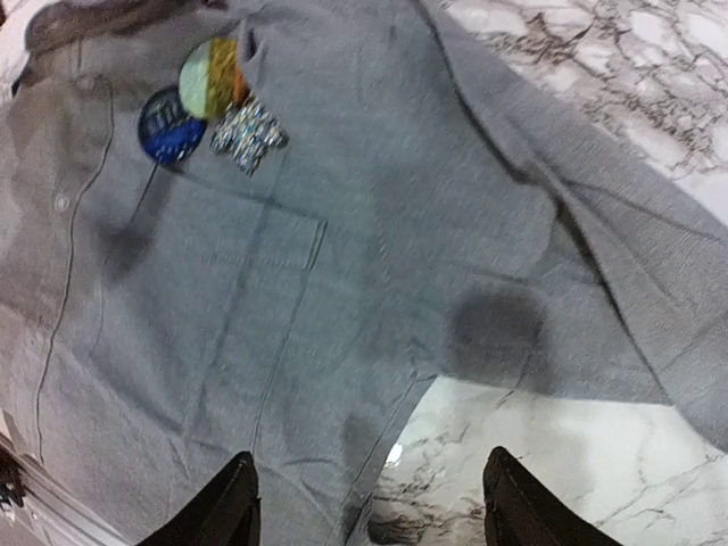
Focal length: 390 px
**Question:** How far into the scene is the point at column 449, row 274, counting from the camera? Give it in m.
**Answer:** about 0.159 meters

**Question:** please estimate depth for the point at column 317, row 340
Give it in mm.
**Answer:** about 168 millimeters

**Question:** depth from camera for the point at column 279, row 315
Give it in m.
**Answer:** about 0.171 meters

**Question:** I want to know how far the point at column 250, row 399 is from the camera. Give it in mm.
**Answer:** about 170 millimeters

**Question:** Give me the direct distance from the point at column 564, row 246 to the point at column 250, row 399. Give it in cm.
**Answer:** about 15.4 centimeters

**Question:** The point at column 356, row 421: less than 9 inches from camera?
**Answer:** yes

